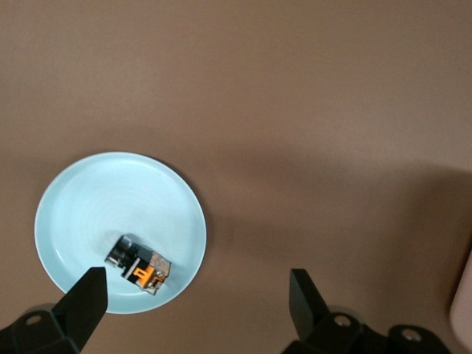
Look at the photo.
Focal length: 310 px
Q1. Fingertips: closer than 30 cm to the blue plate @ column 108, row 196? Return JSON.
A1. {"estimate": true}

